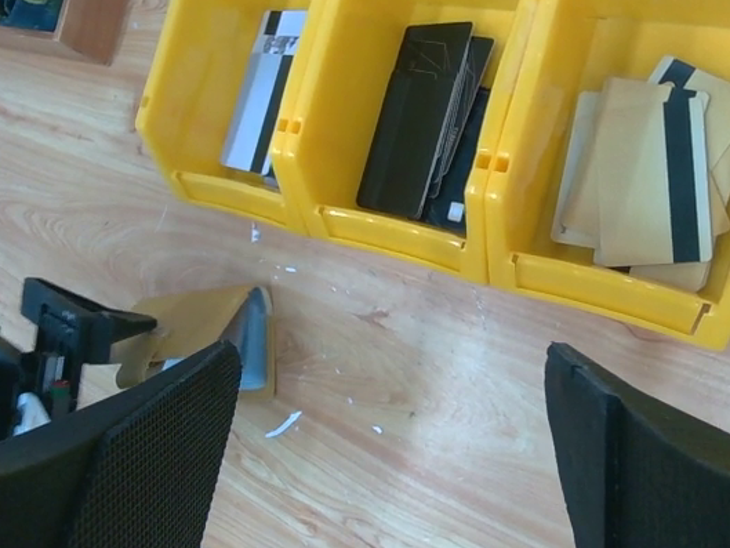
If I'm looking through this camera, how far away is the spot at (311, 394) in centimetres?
40.2 centimeters
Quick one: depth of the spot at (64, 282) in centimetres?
53.1 centimeters
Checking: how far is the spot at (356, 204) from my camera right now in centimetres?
39.1 centimeters
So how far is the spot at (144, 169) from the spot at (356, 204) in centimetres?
20.9 centimeters
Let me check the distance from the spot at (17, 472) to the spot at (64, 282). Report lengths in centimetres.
50.7 centimeters
